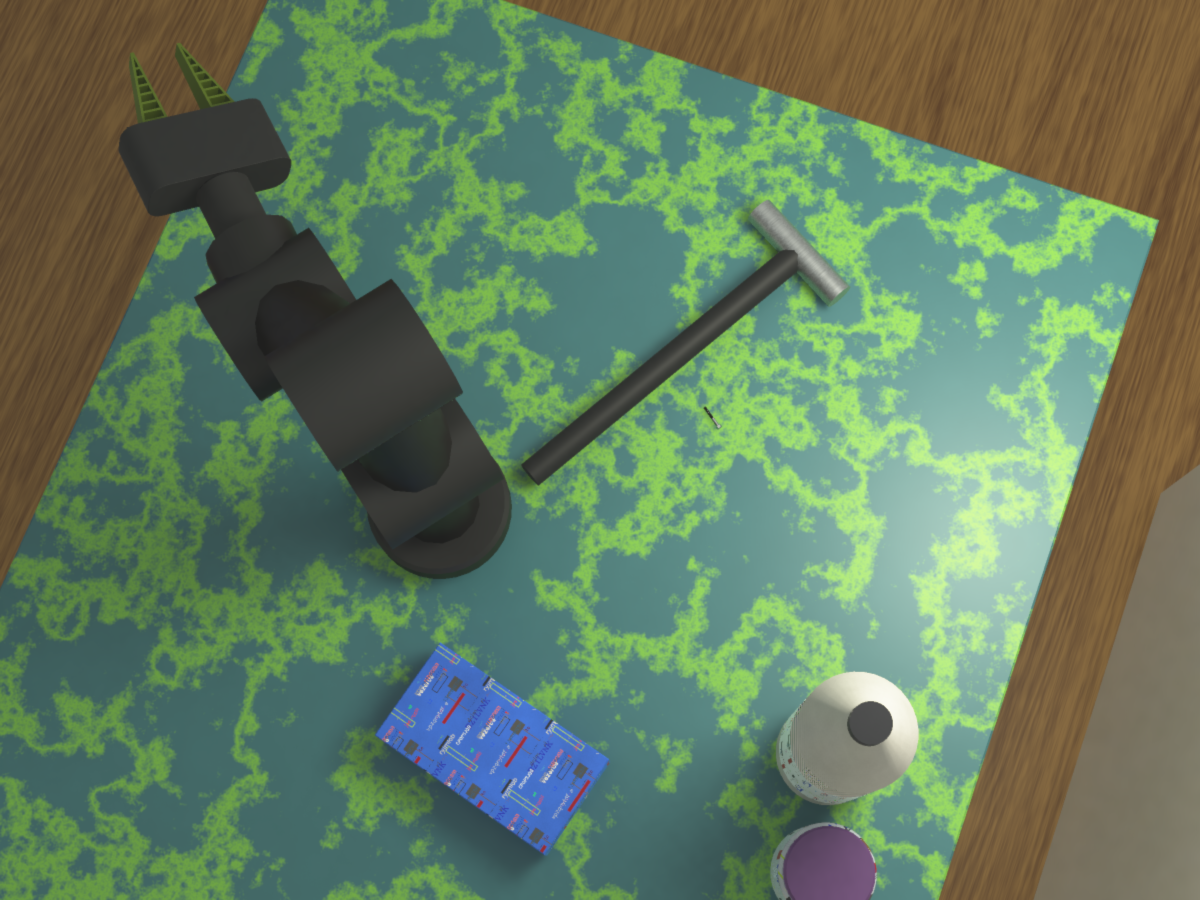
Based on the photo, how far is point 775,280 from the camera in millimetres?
1617

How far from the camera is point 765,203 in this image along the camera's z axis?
163.1cm

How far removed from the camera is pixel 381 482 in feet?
4.482

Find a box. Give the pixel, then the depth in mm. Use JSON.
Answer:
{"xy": [493, 748], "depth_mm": 1507}

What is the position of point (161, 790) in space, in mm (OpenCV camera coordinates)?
(-378, 294, 1548)

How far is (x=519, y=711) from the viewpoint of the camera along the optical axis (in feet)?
4.967

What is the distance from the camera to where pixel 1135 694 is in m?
2.178

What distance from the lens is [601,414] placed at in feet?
5.214

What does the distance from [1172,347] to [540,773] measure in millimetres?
1372

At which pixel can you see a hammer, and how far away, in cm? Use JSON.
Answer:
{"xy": [697, 336], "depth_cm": 160.4}

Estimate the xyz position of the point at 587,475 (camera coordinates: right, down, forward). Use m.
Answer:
(-0.011, 0.023, 1.603)

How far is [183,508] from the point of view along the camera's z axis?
1605mm

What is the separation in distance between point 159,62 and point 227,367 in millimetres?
1159

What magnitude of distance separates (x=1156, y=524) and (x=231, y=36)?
149.0 cm

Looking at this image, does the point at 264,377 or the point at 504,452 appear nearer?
the point at 264,377

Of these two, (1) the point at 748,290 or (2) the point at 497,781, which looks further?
(1) the point at 748,290

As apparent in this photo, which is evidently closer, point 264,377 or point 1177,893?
point 264,377

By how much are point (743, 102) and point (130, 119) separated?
4.109 feet

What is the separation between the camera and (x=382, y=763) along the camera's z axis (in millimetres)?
1548
